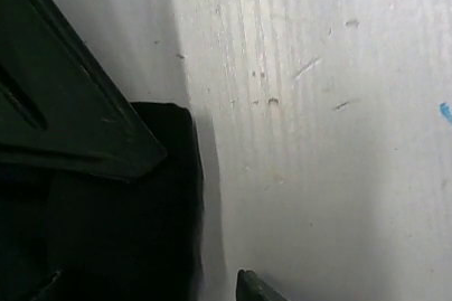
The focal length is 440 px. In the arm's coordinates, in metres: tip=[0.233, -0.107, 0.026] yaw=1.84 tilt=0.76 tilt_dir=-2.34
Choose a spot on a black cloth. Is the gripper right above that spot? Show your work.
Black cloth: pixel (13, 224)
Spot straight below the gripper: (158, 276)
Gap right in the image ≈ -0.067 m
Gap up in the image ≈ 0.010 m
Image right, in the arm's axes = (cos(yaw), sin(yaw)) = (cos(1.84), sin(1.84)) = (-0.266, 0.964)
Image up, in the arm's axes = (-sin(yaw), cos(yaw)) = (-0.964, -0.266)
Move = gap right * image right + gap up * image up = -0.067 * (-0.266, 0.964) + 0.010 * (-0.964, -0.266) = (0.008, -0.067) m
New position = tip + move = (0.233, -0.107) + (0.008, -0.067) = (0.241, -0.174) m
Distance to move = sqrt(0.008^2 + (-0.067)^2) = 0.067 m
Lined up (within 0.02 m)? 0.067 >= 0.02, so no
